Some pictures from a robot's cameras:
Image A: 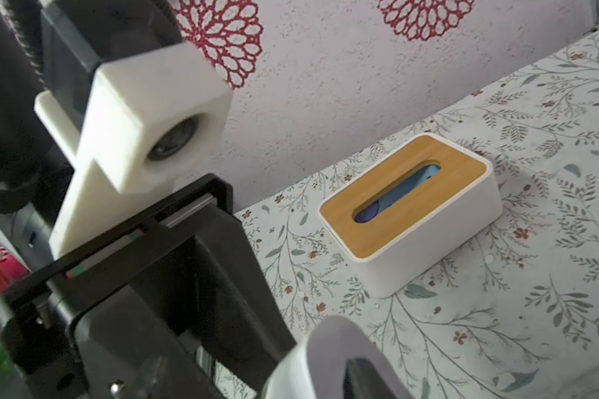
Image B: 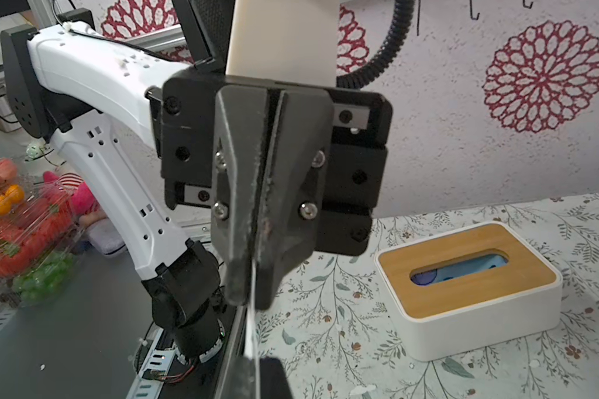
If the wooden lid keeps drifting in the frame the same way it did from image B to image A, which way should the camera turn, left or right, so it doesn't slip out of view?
Left
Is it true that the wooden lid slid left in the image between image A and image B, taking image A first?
No
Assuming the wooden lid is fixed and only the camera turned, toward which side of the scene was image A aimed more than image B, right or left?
Right
